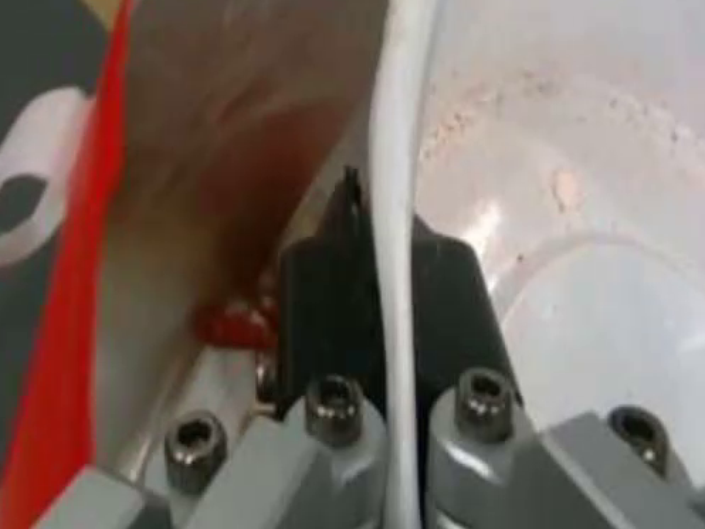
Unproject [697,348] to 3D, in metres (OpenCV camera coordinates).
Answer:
(0.101, 0.018, 0.211)

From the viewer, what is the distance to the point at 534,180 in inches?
8.12

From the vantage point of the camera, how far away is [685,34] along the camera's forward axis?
0.686 feet

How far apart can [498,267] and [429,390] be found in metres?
0.10

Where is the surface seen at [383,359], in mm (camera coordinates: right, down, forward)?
(5, 11, 110)

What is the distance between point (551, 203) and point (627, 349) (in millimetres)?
38

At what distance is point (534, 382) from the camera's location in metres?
0.19

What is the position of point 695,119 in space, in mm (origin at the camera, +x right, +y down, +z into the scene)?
(105, -34, 219)

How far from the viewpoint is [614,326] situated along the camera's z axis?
0.20 metres

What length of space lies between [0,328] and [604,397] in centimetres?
34.5

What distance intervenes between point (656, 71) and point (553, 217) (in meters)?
0.05

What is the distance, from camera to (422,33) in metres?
0.12

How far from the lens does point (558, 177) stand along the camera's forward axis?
20.9 cm

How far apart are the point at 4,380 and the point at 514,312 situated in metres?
0.32

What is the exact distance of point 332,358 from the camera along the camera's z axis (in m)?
0.11

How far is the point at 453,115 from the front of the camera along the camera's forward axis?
0.20 m

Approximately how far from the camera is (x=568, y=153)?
0.693 ft
